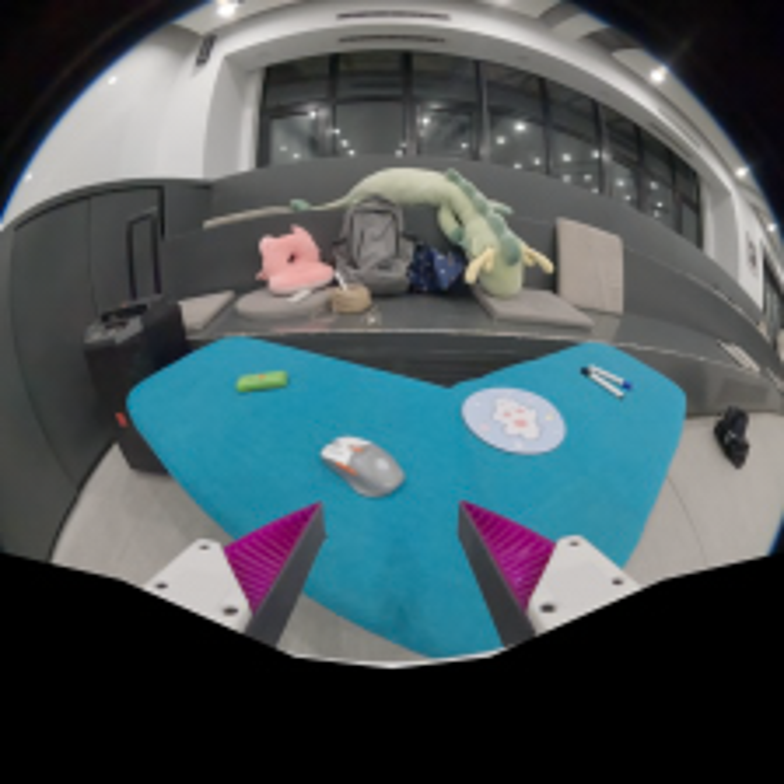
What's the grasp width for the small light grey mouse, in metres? approx. 0.057 m
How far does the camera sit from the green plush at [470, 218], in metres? approx. 1.115 m
